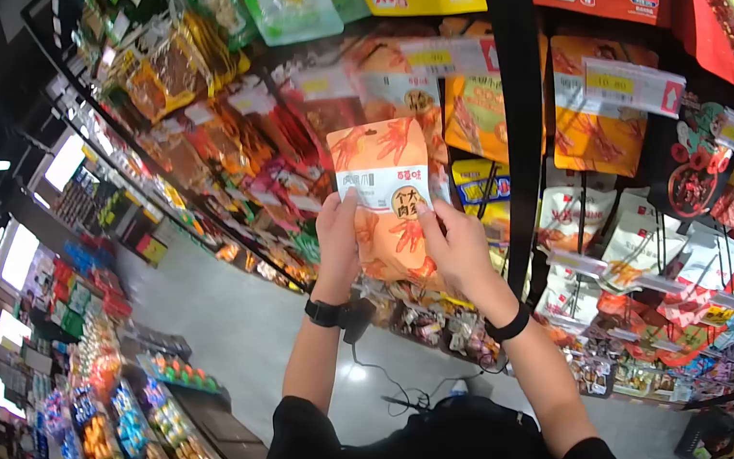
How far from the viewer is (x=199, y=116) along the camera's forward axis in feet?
1.676

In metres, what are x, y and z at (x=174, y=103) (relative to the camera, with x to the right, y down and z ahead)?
(-0.548, -0.367, 0.662)

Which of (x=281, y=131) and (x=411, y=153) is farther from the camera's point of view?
(x=281, y=131)

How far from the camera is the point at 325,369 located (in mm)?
406

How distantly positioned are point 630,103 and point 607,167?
248 mm

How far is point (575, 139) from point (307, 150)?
546 millimetres

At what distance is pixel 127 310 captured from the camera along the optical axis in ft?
10.068

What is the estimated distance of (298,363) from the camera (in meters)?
0.395

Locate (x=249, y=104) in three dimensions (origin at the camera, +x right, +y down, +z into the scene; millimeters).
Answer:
(-188, -202, 420)

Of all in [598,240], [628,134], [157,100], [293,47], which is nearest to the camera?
[628,134]

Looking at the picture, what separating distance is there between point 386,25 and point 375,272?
413mm

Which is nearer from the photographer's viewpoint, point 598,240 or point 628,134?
point 628,134

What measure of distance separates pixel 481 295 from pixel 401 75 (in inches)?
13.54

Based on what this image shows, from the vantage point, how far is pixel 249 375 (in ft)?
5.806

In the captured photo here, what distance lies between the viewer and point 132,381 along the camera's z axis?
1202 mm

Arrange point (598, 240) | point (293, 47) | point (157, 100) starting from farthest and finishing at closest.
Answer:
point (157, 100) → point (598, 240) → point (293, 47)

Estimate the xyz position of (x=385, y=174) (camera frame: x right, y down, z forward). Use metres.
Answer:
(0.024, -0.071, 0.382)

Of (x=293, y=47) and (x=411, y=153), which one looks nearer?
(x=411, y=153)

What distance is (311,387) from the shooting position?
0.395 m

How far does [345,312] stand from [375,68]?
0.391m

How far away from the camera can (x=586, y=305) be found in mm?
621

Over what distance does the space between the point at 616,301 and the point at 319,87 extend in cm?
84.5

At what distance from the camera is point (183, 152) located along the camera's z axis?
2.937 feet
